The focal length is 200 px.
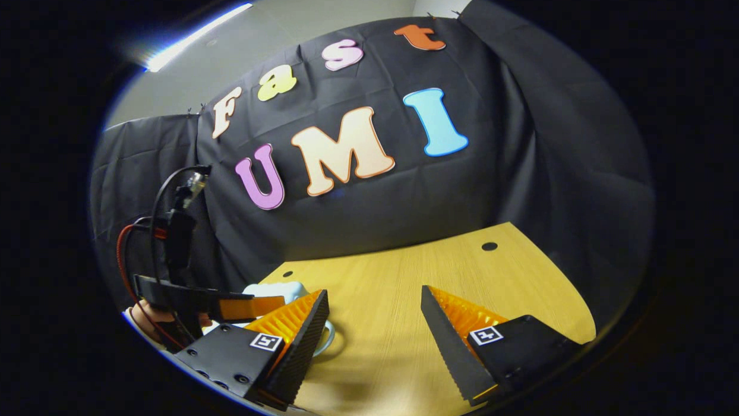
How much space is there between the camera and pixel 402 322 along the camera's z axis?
1.238 feet

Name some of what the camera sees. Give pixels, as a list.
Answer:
- suitcase (277,289)

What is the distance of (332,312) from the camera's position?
18.87 inches

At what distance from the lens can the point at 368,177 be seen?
703 millimetres

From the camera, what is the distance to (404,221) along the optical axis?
28.53 inches

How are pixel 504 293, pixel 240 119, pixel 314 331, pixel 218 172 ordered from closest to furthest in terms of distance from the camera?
pixel 314 331, pixel 504 293, pixel 240 119, pixel 218 172

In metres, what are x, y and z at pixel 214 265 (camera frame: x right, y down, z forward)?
(-0.973, 0.395, 0.834)

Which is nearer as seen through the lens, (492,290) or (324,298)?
(324,298)

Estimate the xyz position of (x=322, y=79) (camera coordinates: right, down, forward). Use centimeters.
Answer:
(-21.2, -65.1, 64.3)

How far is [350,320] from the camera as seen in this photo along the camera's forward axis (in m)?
0.43

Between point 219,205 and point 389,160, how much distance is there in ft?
3.40

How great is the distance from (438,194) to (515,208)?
0.35 meters

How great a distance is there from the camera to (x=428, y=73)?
1.810ft

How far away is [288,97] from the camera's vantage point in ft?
2.25

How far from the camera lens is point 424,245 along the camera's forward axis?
2.388 ft

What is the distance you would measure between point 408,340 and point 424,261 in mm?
348

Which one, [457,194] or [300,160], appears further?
[300,160]

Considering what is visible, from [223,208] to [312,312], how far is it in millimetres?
1155
